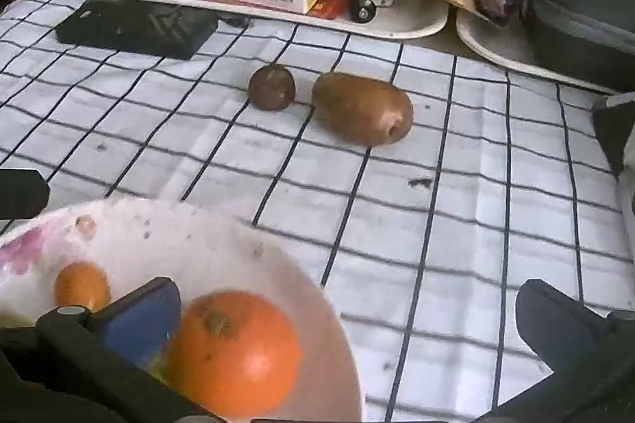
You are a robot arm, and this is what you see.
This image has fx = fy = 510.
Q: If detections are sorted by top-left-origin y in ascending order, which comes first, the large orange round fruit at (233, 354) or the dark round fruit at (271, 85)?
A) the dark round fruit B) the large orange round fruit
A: A
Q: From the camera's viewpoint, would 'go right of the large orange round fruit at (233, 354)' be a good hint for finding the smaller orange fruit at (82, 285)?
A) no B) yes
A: A
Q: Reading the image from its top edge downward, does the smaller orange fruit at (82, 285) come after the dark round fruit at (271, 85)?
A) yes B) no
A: A
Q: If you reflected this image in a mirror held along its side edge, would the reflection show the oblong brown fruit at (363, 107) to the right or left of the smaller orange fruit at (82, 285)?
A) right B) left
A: B
